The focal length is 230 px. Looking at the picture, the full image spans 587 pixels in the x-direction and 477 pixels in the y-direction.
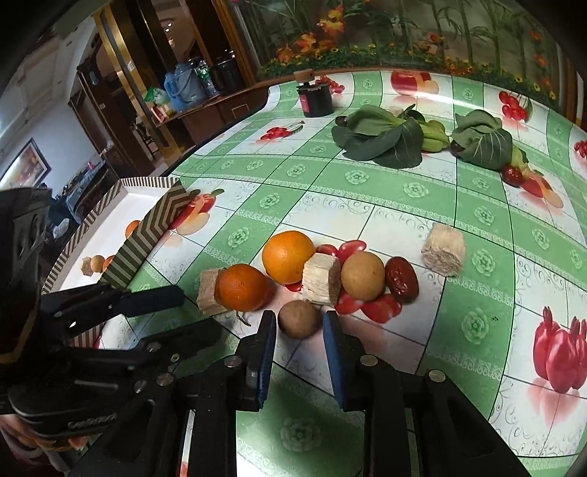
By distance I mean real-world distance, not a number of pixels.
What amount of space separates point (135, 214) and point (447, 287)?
390 millimetres

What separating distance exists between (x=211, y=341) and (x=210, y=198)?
18.4 centimetres

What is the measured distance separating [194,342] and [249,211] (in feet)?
0.449

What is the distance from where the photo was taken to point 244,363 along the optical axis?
0.253 feet

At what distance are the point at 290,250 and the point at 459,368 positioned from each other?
122mm

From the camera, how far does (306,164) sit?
0.236m

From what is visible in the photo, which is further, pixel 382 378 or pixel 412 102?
pixel 412 102

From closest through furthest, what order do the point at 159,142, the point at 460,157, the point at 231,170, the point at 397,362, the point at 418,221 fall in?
the point at 397,362, the point at 418,221, the point at 460,157, the point at 231,170, the point at 159,142

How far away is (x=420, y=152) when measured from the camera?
20.6 centimetres

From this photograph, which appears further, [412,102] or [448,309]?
[412,102]

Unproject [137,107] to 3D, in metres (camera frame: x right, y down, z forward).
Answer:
(-1.506, -1.468, 1.390)

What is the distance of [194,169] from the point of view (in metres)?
0.335

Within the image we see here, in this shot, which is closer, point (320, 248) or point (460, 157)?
point (320, 248)

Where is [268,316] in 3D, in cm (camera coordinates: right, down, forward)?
(-1.4, 2.8, 11.2)

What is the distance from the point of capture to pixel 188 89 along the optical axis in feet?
3.409

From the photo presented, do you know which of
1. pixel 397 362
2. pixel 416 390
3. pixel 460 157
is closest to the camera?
pixel 416 390

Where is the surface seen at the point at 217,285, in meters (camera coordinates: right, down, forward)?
(-0.051, 0.016, 0.142)

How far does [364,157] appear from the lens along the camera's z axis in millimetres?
216

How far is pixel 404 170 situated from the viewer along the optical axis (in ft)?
0.637

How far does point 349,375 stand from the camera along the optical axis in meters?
0.072

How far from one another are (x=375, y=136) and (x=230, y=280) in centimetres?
21.0

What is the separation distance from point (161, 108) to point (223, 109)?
0.735 metres

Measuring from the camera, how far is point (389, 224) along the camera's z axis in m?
0.160
